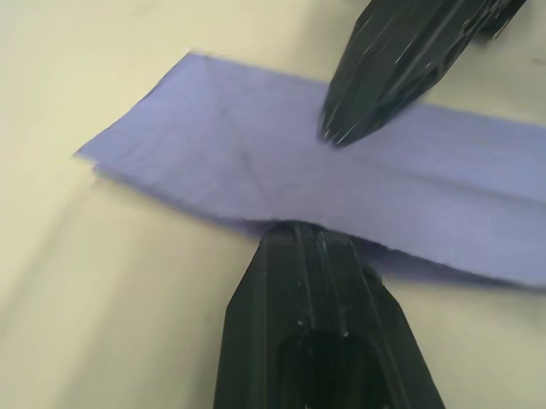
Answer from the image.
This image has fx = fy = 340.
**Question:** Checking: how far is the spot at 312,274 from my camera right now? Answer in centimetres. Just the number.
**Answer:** 6.4

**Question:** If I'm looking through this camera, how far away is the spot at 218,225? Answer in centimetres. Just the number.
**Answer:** 9.3

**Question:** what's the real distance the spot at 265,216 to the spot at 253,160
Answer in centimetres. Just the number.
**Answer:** 2.0

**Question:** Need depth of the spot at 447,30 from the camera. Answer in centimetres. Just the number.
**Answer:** 8.7

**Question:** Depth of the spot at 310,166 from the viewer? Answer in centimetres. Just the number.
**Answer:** 10.1

